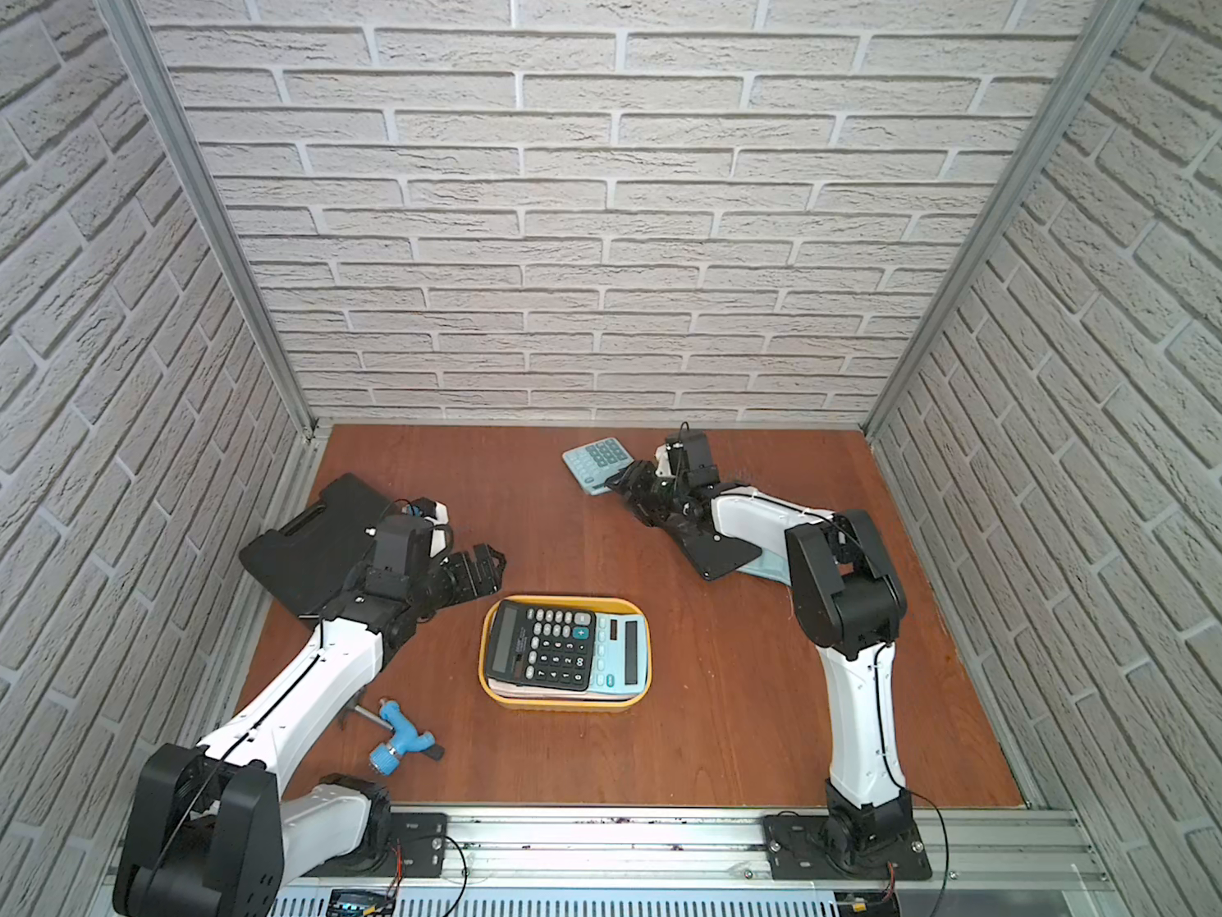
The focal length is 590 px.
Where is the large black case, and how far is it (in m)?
(301, 560), 0.965 m
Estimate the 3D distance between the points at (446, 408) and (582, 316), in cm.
35.6
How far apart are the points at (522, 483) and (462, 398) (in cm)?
23.8
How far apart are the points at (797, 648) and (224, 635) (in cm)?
93.0
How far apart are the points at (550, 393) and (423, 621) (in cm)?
61.0
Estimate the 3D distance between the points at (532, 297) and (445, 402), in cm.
30.9
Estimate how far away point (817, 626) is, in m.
0.607
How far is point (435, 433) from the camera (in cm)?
122.3
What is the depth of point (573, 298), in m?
1.049
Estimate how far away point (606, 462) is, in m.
1.140
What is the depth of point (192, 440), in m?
0.884
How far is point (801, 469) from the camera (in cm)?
116.4
